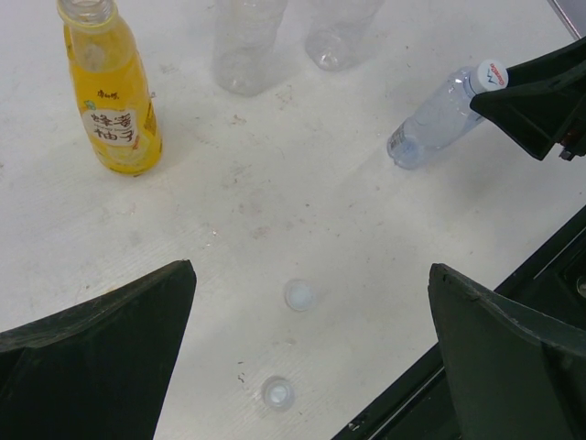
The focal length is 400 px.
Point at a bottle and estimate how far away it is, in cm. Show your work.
Pixel: (106, 66)
Edge pixels: (75, 93), (144, 75)
Apparent size = sqrt((144 - 75)^2 + (93 - 75)^2) = 71 px
Physical size: about 4.9 cm
Depth = focal length * physical size / apparent size = 400 * 4.9 / 71 = 27.6 cm
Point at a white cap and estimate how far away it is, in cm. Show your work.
Pixel: (489, 78)
Edge pixels: (470, 79), (506, 72)
Apparent size = sqrt((506 - 470)^2 + (79 - 72)^2) = 37 px
Physical size: about 3.2 cm
Depth = focal length * physical size / apparent size = 400 * 3.2 / 37 = 34.6 cm
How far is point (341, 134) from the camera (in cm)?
49.9
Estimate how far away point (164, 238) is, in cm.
41.2
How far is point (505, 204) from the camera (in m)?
0.55
